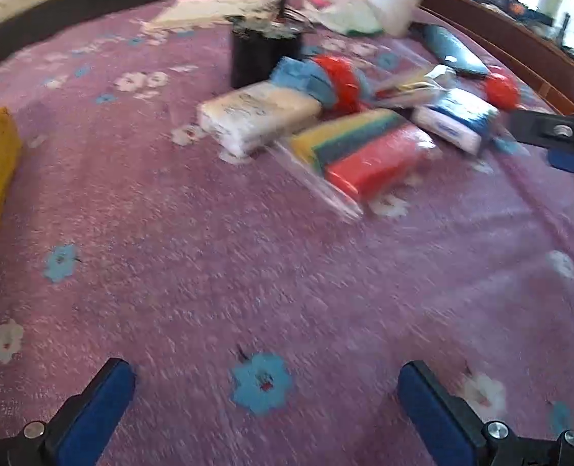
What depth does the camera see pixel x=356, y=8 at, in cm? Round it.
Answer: 33 cm
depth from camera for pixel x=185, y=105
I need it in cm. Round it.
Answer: 21 cm
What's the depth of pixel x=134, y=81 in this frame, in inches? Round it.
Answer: 10 in
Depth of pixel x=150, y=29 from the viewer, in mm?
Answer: 362 mm
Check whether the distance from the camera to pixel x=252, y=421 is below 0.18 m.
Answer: Yes
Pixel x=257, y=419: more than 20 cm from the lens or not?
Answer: No
